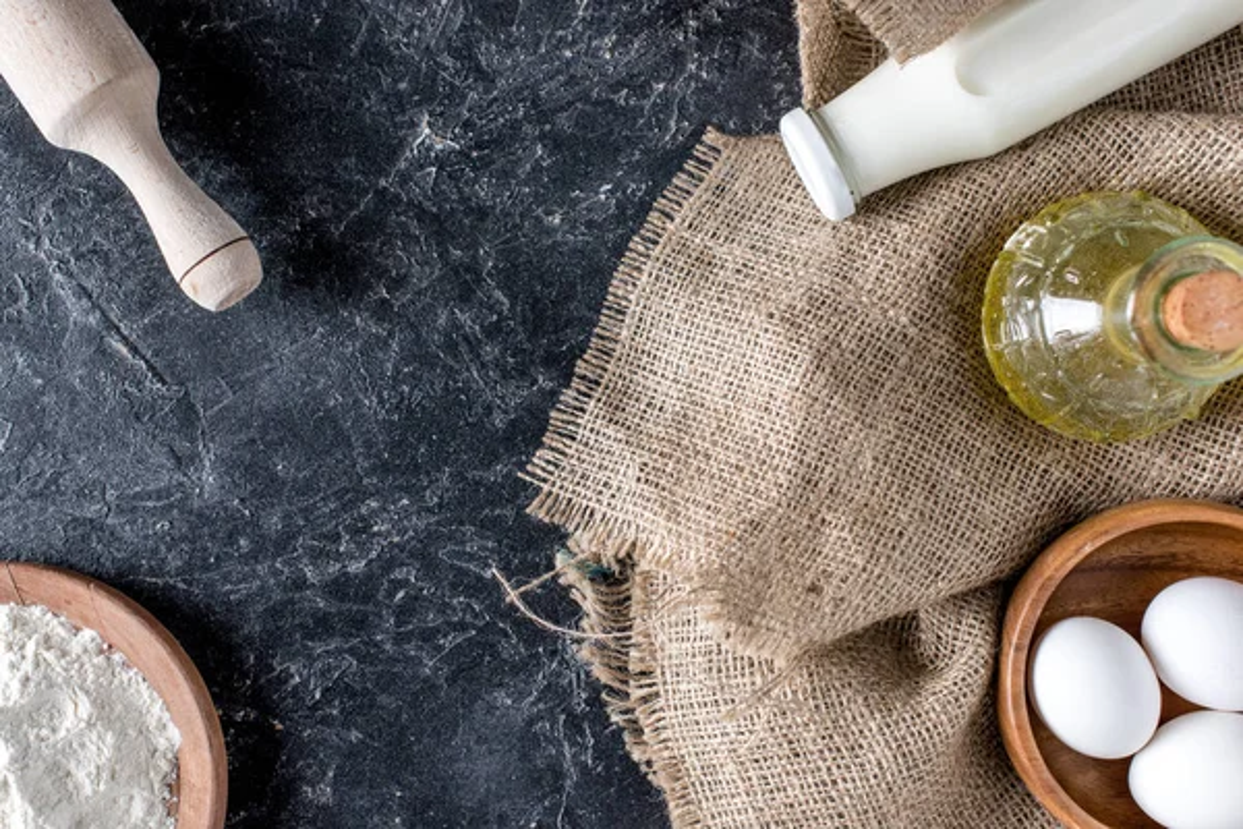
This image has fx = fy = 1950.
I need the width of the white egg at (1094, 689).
4.5 centimeters.
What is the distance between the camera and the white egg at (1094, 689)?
71.1 centimeters.
